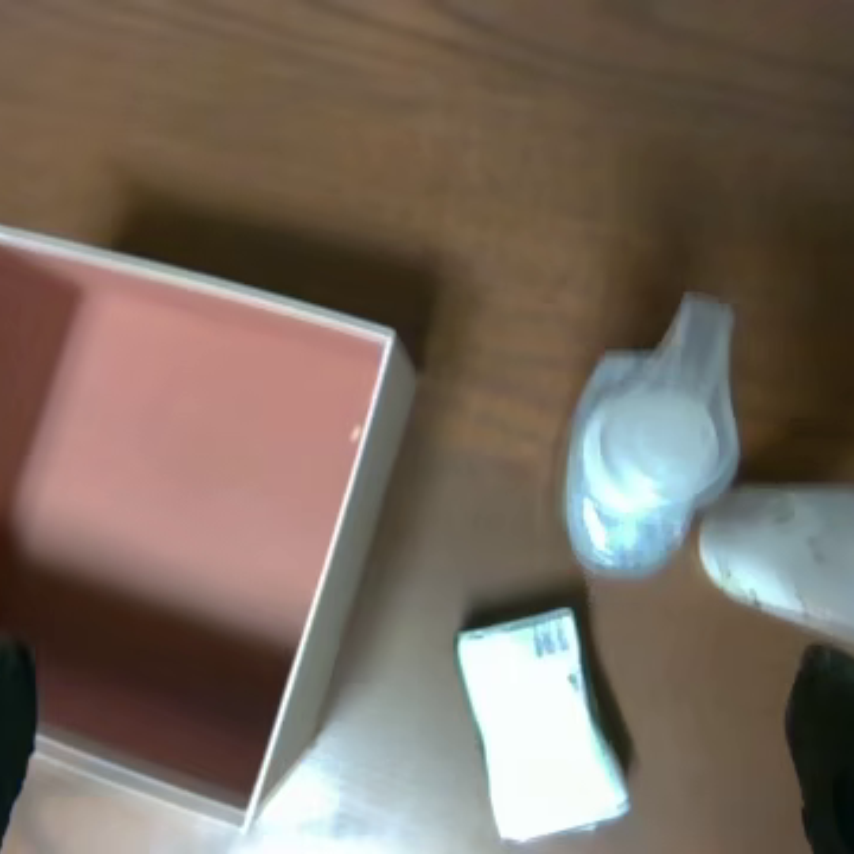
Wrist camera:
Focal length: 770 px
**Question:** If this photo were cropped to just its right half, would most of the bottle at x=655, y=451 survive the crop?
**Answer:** Yes

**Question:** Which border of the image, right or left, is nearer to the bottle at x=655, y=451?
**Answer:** Right

